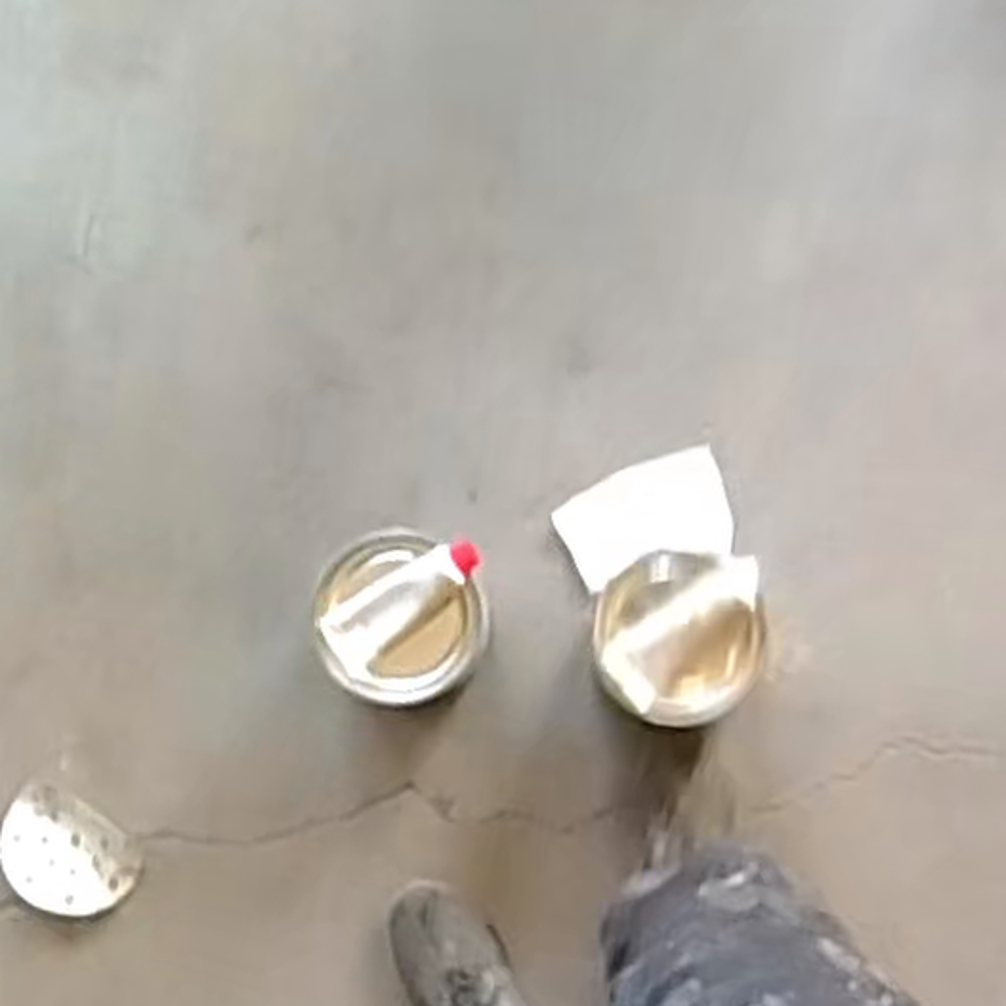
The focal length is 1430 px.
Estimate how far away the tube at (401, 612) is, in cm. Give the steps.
Endpoints: (329, 652), (481, 554)
True size ~ 16.0 cm
Size in the image = sqrt((481 - 329)**2 + (652 - 554)**2) = 181 px
Distance from the camera = focal length * true size / size in the image = 1430 * 16.0 / 181 = 126.4 cm
